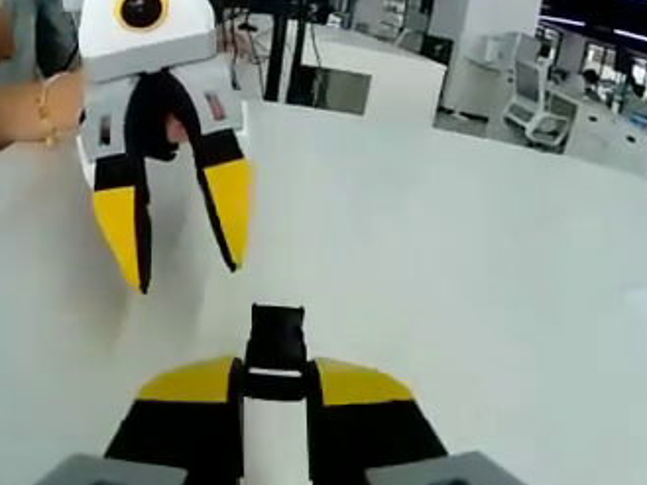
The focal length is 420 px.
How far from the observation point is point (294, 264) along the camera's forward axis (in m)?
0.267

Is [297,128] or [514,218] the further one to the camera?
[297,128]

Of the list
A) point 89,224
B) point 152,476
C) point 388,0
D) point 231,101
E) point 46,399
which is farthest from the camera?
point 388,0

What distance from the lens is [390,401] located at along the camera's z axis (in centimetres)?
9.1

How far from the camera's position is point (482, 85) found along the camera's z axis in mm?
4207

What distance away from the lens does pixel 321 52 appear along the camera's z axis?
185.8cm

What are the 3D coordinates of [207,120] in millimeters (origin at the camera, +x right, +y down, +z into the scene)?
(-55, -57, 186)

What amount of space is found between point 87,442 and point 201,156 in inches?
5.32

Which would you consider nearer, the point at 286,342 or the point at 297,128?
the point at 286,342

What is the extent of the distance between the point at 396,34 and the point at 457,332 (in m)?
5.577

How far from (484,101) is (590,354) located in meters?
4.633

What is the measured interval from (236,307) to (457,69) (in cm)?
470.0

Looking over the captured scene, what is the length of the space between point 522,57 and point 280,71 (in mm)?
2967

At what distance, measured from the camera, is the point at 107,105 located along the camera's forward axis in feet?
0.588

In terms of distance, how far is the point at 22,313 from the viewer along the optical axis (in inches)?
6.69

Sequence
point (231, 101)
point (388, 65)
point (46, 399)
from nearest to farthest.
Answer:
point (46, 399) < point (231, 101) < point (388, 65)

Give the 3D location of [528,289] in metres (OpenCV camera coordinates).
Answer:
(0.156, 0.040, 0.291)

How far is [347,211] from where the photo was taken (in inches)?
13.57

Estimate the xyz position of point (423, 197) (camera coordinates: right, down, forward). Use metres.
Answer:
(0.100, -0.043, 0.405)

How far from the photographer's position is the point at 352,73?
1.969m

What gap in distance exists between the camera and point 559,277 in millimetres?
314

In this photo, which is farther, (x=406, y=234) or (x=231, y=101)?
(x=406, y=234)

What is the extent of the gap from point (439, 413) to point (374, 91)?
78.07 inches
